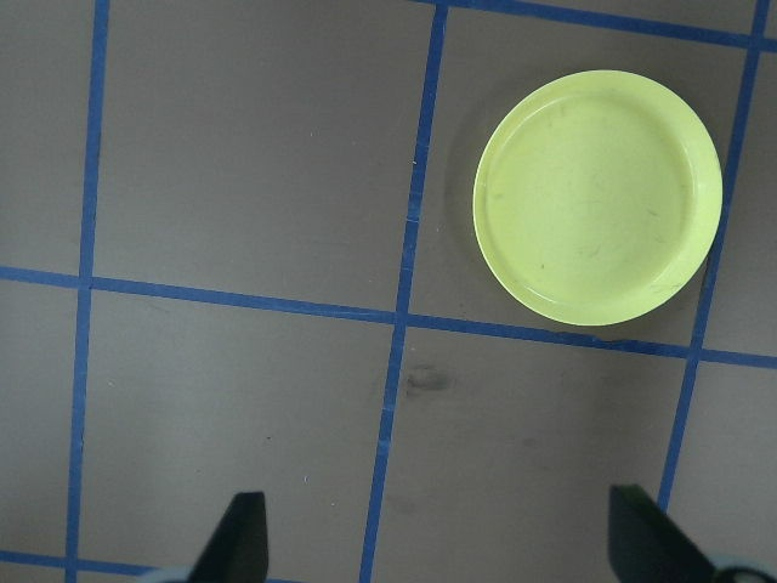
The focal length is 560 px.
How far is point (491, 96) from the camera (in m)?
0.42
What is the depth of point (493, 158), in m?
0.42
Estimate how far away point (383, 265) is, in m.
0.44
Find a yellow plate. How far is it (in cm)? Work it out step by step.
Location: (597, 201)
Endpoints: (597, 71), (597, 324)
Size in the image = 324 − 71 = 253 px
Physical size ≈ 18.9 cm
Distance = focal length × physical size ÷ size in the image = 560 × 18.9 ÷ 253 = 41.8 cm
